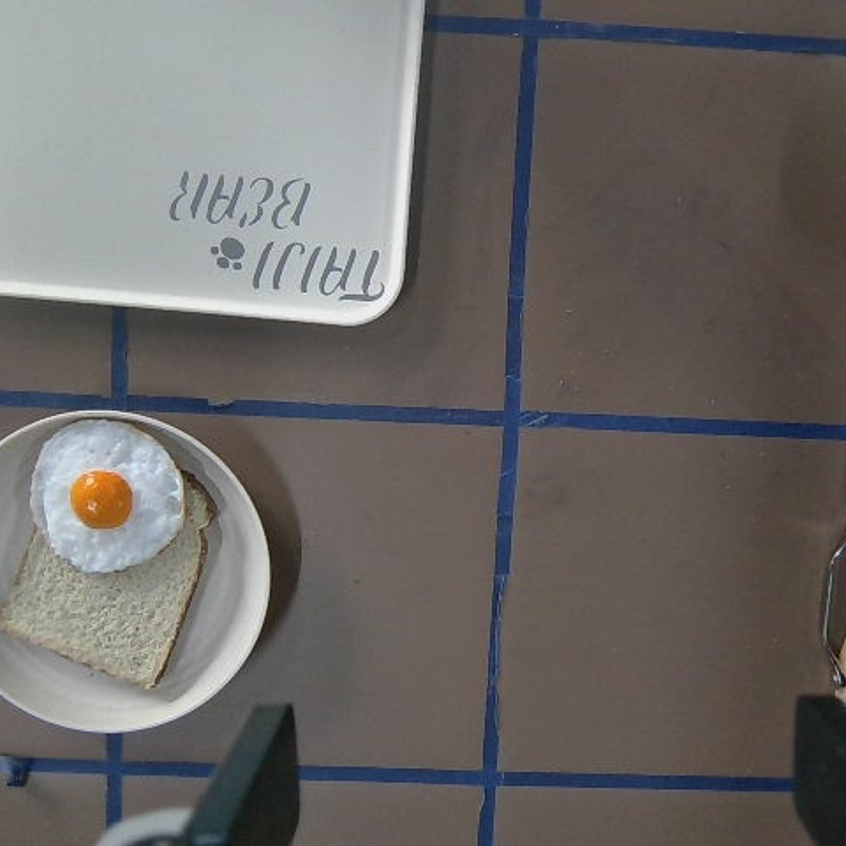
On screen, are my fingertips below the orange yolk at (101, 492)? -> Yes.
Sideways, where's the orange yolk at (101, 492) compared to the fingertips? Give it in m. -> About 0.232m to the left.
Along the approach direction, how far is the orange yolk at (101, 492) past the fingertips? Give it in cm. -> Estimated 31.4cm.
